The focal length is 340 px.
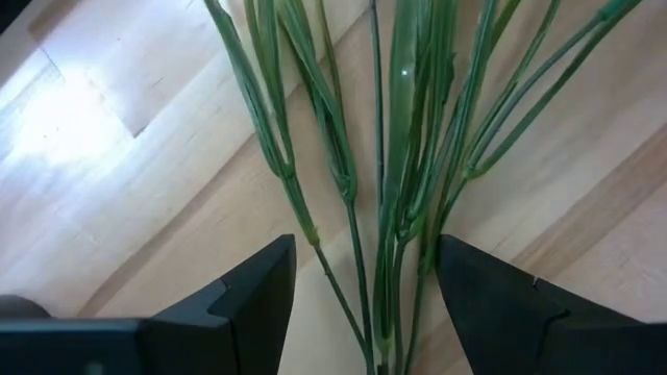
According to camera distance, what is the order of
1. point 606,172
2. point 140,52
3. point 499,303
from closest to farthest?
point 499,303, point 606,172, point 140,52

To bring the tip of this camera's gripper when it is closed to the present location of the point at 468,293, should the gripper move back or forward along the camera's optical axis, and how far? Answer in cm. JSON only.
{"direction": "back", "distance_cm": 2.5}

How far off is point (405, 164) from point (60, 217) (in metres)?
0.141

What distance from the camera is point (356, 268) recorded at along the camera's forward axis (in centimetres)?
11.3

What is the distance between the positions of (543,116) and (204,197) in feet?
0.390

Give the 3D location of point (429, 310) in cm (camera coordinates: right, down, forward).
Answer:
(3.0, 3.9, 10.9)

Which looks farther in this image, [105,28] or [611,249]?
[105,28]

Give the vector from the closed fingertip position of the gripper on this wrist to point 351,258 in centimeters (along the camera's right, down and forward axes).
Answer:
(-0.5, 0.4, 0.4)

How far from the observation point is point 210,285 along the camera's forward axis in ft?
0.231

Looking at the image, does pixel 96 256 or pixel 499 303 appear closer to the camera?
pixel 499 303

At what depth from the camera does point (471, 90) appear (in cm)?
11.2

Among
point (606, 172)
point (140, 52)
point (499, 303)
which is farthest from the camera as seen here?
point (140, 52)

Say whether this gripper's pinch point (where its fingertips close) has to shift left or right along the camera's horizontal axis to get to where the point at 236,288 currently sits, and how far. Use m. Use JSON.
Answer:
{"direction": "left", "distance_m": 0.031}

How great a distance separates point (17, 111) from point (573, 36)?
0.731 ft

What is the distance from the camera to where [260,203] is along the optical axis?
0.396 ft

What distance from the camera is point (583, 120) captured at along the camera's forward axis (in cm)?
10.2

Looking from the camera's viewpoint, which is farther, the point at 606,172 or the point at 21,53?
the point at 21,53

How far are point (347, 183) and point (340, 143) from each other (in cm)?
1.4

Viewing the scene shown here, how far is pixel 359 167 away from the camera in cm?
11.6

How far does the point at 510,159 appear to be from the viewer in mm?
106

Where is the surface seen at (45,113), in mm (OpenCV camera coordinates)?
(-128, -34, 146)

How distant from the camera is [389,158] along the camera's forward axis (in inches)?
4.48

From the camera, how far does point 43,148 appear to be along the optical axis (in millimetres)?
144

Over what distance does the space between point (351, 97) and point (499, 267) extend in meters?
0.073

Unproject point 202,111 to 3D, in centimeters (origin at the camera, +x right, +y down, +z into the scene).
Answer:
(-5.2, -3.0, 13.0)

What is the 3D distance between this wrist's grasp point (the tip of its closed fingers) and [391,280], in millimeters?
13

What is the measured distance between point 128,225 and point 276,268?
0.084 metres
